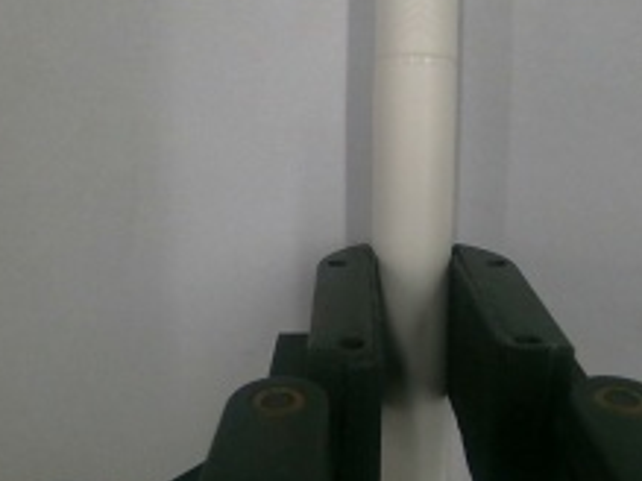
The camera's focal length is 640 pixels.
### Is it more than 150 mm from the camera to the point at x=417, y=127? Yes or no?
no

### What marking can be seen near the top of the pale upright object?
A thin line runs across it near the top.

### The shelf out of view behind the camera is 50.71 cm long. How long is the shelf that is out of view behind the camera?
The shelf is 50.71 cm long.

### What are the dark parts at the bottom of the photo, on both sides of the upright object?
Gripper fingers

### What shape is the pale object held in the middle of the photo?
It is a long, straight rod that looks cylindrical.

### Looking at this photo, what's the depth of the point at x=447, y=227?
~89 mm

